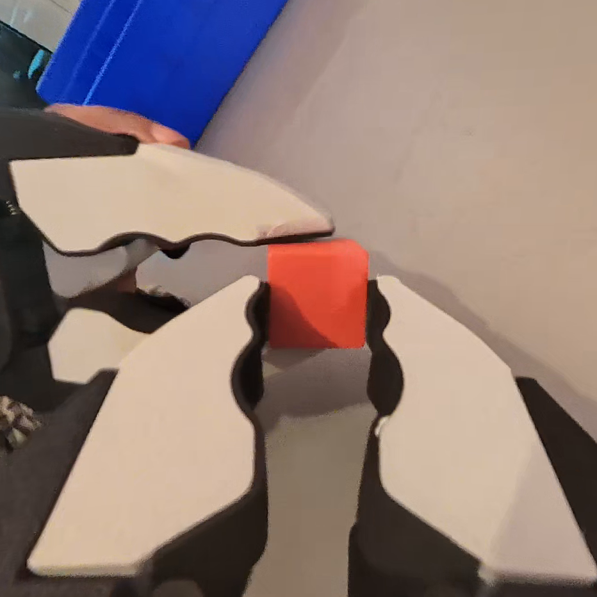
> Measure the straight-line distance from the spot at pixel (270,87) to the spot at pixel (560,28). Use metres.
0.241 m
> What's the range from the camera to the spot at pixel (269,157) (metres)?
0.405 m
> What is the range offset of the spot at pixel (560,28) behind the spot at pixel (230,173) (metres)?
0.111 m
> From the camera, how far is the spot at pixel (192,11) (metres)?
0.428 m
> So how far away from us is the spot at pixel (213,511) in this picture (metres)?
0.068 m
